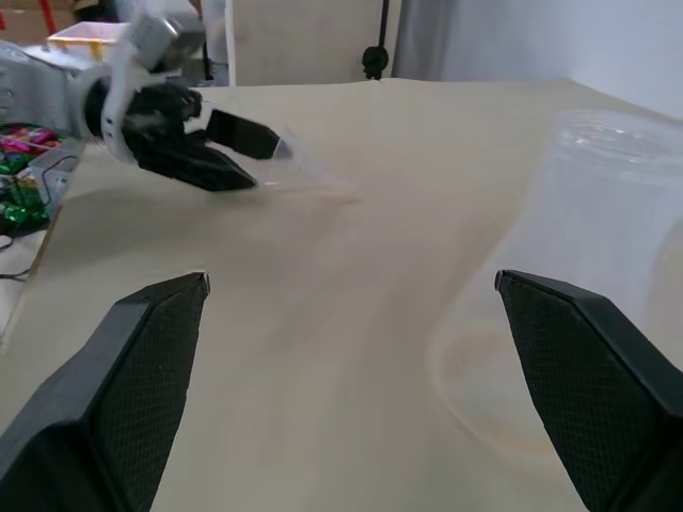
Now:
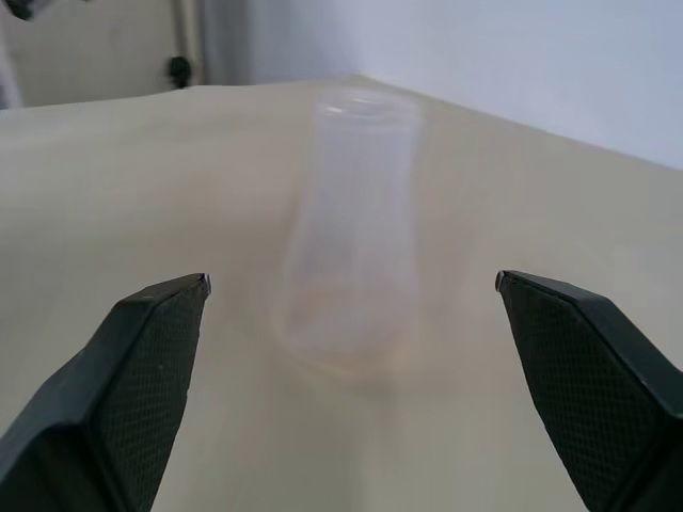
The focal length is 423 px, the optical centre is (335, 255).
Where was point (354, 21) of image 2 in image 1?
[577, 19]
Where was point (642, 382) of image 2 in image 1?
on the gripper
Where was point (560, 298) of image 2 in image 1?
on the gripper
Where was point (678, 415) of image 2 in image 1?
on the gripper
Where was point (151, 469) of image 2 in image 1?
on the gripper
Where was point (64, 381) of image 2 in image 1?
on the gripper
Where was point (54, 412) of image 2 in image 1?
on the gripper
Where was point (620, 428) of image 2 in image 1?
on the gripper
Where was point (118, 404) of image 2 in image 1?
on the gripper
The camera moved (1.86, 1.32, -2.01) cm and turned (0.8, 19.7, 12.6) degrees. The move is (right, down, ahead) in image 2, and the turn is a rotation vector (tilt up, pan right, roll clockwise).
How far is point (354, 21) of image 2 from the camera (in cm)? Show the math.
Same point in image 1: (577, 19)
Lens distortion: small
With the camera's turn undone = (577, 19) rotated by (-0.8, -19.7, -12.6) degrees = (362, 23)
Shift in x = 362 − 354 = 8 px, too small to triangulate
Estimated depth ≈ 83.9 cm
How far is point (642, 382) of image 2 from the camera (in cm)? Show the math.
Same point in image 1: it moves with the camera, so can't triangulate
Estimated depth ≈ 5.8 cm
